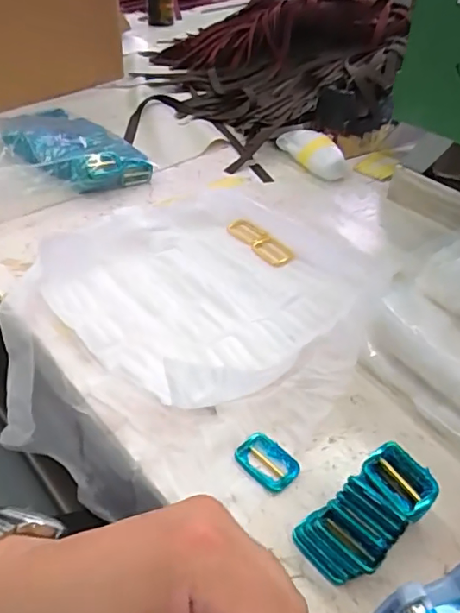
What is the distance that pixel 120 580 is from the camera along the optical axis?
210 millimetres

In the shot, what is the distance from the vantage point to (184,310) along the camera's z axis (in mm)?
500

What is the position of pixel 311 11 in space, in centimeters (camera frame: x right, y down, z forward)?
(15.8, -56.7, 99.6)

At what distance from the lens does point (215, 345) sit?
46.1 centimetres

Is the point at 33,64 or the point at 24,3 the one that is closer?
the point at 24,3

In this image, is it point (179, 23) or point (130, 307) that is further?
point (179, 23)

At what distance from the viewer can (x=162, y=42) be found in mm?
1201

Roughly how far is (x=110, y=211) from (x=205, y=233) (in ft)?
0.38

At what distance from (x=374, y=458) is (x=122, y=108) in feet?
2.62

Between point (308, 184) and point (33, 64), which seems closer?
point (308, 184)

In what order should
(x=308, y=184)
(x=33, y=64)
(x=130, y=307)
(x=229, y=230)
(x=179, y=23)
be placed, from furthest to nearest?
1. (x=179, y=23)
2. (x=33, y=64)
3. (x=308, y=184)
4. (x=229, y=230)
5. (x=130, y=307)

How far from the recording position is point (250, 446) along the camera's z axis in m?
0.39

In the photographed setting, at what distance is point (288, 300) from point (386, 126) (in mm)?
397

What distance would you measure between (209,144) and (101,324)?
42.3 centimetres

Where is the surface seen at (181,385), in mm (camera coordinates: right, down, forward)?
(-36, 59, 397)

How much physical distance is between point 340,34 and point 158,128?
17.36 inches

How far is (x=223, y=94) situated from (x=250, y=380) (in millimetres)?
660

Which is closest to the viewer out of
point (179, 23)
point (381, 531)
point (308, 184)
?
point (381, 531)

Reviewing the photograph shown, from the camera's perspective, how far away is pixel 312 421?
40.9 cm

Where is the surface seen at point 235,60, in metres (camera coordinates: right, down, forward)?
(0.010, -0.490, 1.043)

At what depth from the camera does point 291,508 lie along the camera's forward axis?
1.191 feet

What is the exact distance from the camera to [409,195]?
2.194ft

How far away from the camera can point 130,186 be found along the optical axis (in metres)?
0.69
